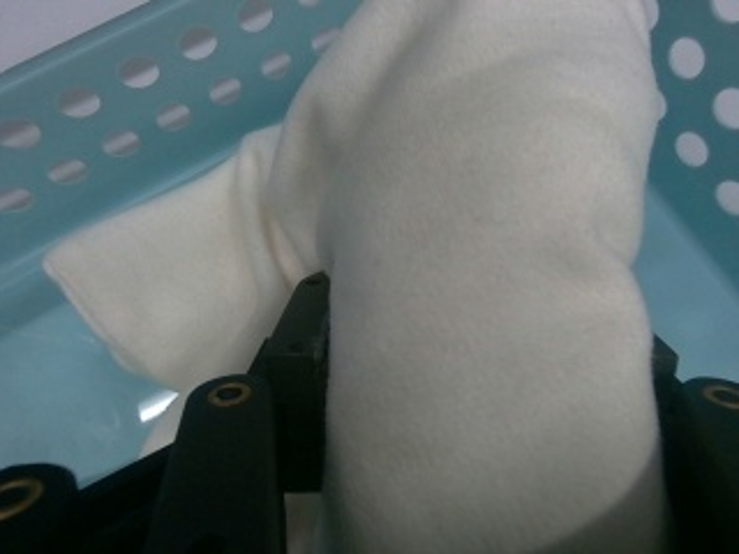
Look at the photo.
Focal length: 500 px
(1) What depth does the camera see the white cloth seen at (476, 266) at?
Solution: I'd estimate 6.9 centimetres.
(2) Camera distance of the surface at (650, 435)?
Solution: 6.2 centimetres or so.
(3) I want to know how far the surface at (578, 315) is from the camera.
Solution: It's 6.5 centimetres away.
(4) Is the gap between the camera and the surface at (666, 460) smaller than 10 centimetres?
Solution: Yes.
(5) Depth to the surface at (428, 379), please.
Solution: Maybe 6.8 centimetres.
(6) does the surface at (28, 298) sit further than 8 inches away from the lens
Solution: No.
